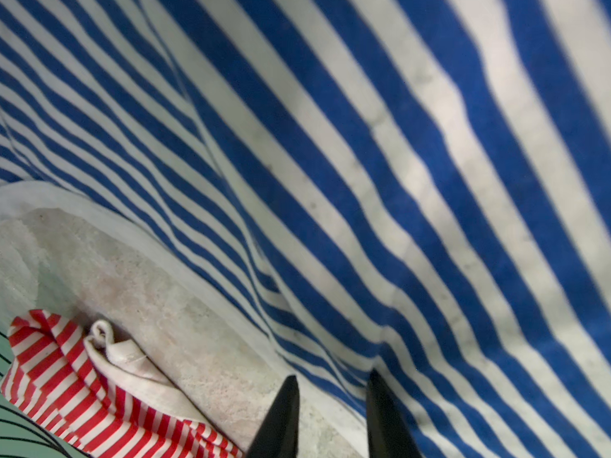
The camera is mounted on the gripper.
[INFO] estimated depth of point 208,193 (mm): 86
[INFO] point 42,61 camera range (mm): 87
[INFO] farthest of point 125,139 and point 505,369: point 125,139
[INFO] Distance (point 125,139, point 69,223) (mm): 68
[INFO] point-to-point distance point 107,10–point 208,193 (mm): 45
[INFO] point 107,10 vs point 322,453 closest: point 107,10
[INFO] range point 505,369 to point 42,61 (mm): 149
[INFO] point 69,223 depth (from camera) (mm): 131
